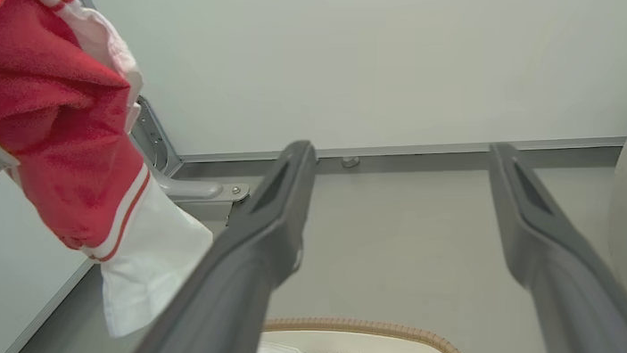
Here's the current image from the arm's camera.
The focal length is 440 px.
Depth of the point at [530, 324] from the viewer? Reply in plain English. Answer: Roughly 58.7 cm.
How far is the point at [453, 17] from me, looking through this camera? Reply in plain English. Answer: Around 67.7 cm.
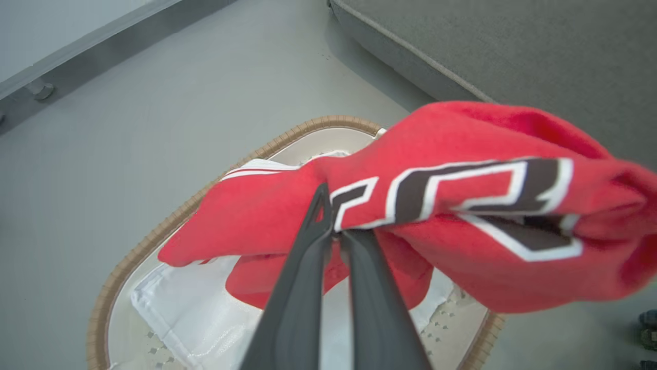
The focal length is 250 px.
Depth of the point at [531, 40] from the viewer? Reply in plain English. Answer: Roughly 23.2 cm.
How far is the point at [133, 300] from me, looking through this camera? Reply in plain English. Answer: Around 21.6 cm.
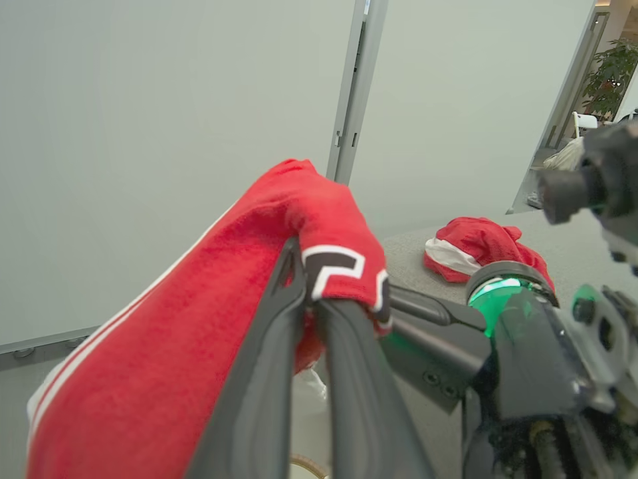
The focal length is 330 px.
Depth of the garment at [472, 242] from the viewer? Reply in plain English. Answer: Roughly 50.2 cm.
How far is the point at [504, 36] from me, looking through this camera? Reply in plain English. Answer: Around 95.5 cm.
